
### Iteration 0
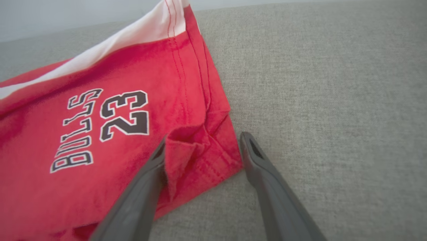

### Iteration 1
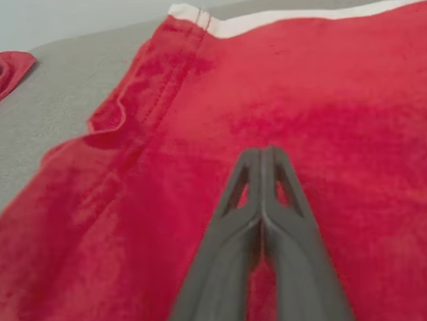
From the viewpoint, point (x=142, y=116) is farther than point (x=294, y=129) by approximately 3 centimetres.
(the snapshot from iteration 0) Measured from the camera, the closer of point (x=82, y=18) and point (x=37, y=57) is point (x=37, y=57).
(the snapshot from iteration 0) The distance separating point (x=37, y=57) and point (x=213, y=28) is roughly 26 centimetres.
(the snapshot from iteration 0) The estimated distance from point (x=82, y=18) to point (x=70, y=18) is 4 centimetres.
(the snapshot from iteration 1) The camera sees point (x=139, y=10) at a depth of 66 centimetres.
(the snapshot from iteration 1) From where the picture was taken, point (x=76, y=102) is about 33 centimetres away.
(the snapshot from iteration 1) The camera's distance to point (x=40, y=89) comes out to 40 centimetres.
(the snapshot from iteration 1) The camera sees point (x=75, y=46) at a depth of 47 centimetres.
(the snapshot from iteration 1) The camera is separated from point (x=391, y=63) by 14 centimetres.
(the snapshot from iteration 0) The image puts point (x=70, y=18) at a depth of 38 centimetres.
